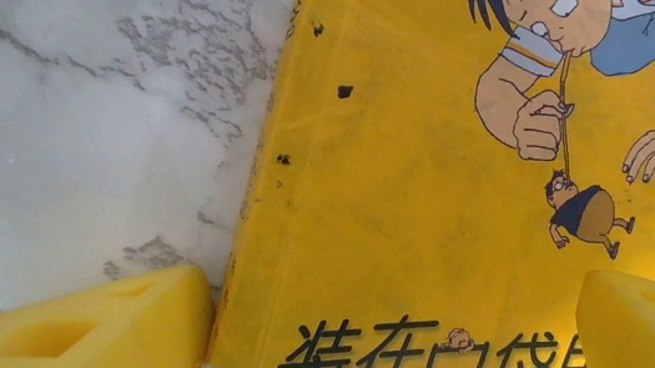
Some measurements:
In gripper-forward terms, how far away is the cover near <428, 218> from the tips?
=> Still 0.6 centimetres.
